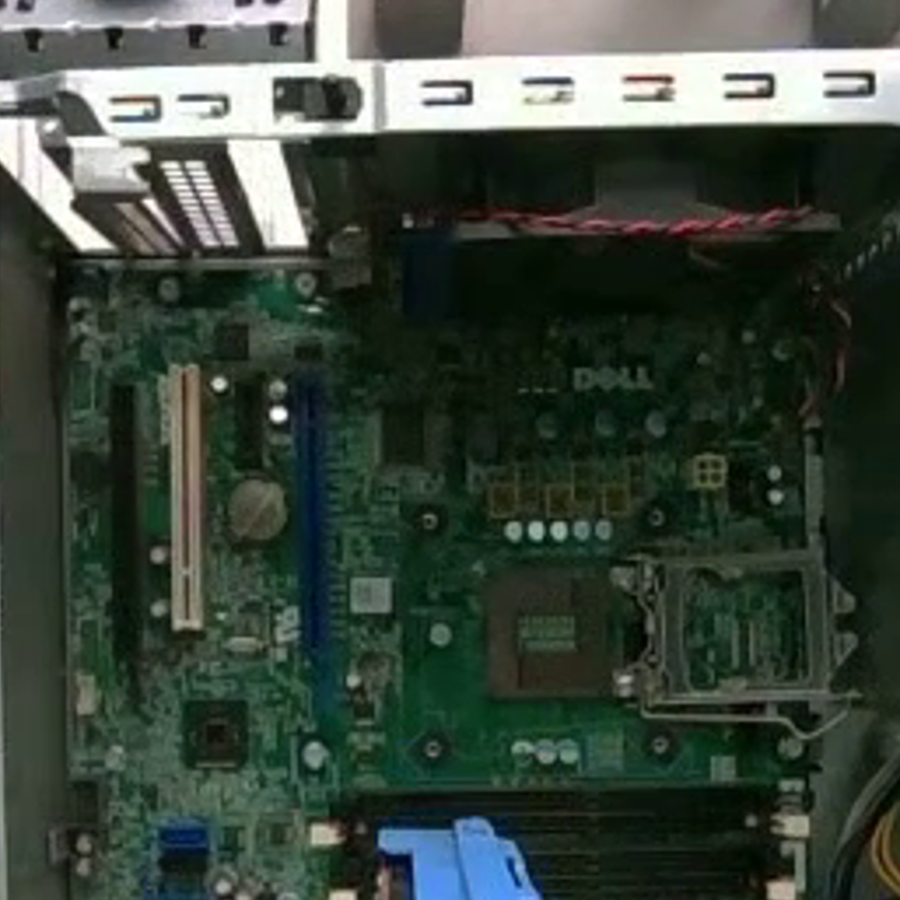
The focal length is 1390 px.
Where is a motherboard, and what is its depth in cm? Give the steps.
Pixel: (421, 565)
Edge pixels: (71, 630), (835, 630)
Apparent span = 835 - 71 = 764 px
Actual span ≈ 24.6 cm
Distance = focal length * actual span / apparent span = 1390 * 24.6 / 764 = 44.8 cm
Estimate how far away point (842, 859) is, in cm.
44.7
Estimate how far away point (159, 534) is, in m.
0.453
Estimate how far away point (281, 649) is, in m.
0.456
